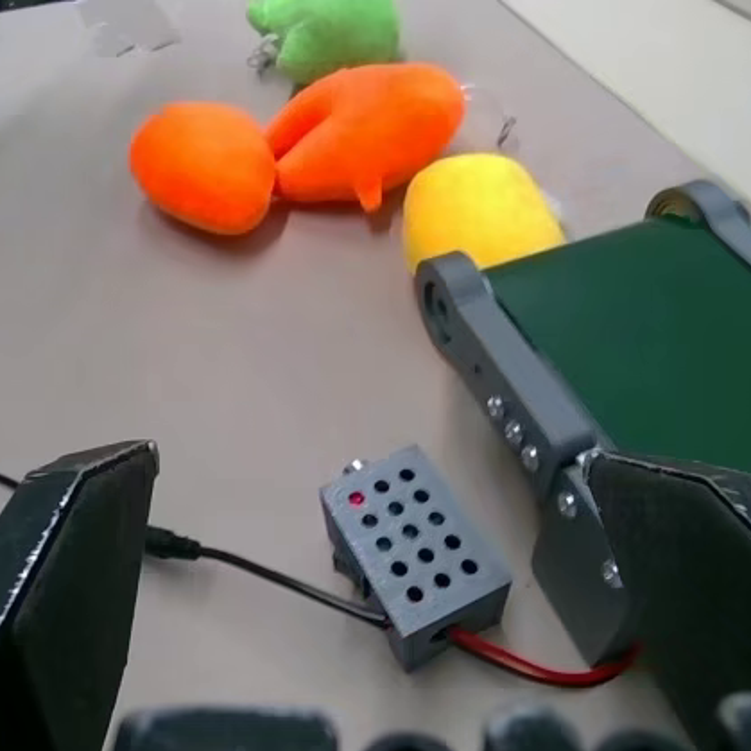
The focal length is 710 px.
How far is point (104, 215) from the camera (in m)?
0.388
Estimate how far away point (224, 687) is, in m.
0.228
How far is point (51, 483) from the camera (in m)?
0.073
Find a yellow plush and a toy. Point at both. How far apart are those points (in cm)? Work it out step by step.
Yellow plush: pixel (477, 205), depth ≈ 30.5 cm
Toy: pixel (325, 36), depth ≈ 41.4 cm
Difference in the image plane ≈ 14.9 cm
Depth difference = 41.4 − 30.5 = 10.9 cm
Distance = √(difference in the image plane² + depth difference²) = √(14.9² + 10.9²) = 18.5 cm
